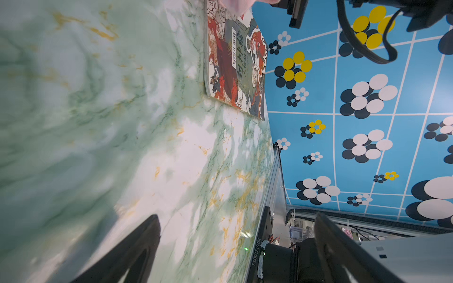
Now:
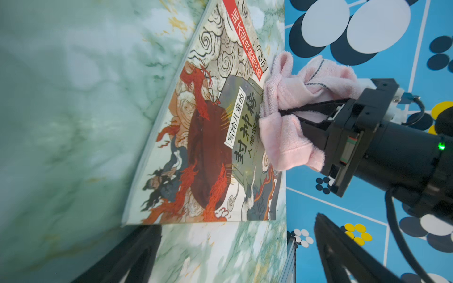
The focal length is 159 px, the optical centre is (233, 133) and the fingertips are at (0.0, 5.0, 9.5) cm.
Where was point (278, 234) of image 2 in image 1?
[267, 139]
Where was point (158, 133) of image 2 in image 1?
[208, 57]
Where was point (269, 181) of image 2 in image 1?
[257, 95]
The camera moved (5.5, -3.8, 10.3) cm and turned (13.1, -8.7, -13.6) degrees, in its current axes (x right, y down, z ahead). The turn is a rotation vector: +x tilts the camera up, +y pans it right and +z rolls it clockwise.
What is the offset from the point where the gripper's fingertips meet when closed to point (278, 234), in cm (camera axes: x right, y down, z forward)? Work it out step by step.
Same point in image 1: (267, 139)
Lens distortion: small, but non-square pixels can throw off triangulation
Depth ≈ 27.4 cm
Right of the camera ≈ 7.7 cm
Down from the camera ≈ 16.5 cm
From the fingertips = (right, down, depth) − fingertips = (7.7, 16.5, 27.4) − (0.0, 5.0, 9.5) = (7.7, 11.5, 17.9) cm
Between the fingers? no
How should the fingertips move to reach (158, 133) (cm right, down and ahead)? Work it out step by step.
Same point in image 1: (208, 57)
Lens distortion: small
Without the rotation = (208, 57) rotated by (-13.1, 8.7, 13.6) degrees = (246, 97)
Parallax in x = 246 − 158 = 88 px
Pixels from centre = 246 − 233 = 13 px
Depth = (focal length × move right − pixels from centre × move ahead) / parallax = (159 × 5.5 − 13 × 10.3) / 88 = (874.5 − 133.9) / 88 = 740.6 / 88 = 8.4 cm
Right of the camera = (x − centre x) × depth / focal length = (158 − 233) × 8.4 / 159 = -4.0 cm
Down from the camera = (y − centre y) × depth / focal length = (133 − 133) × 8.4 / 159 = 0.0 cm
From the fingertips = (right, down, depth) − fingertips = (-4.0, 0.0, 8.4) − (0.0, 5.0, 9.5) = (-4.0, -5.0, -1.1) cm
Between the fingers? no
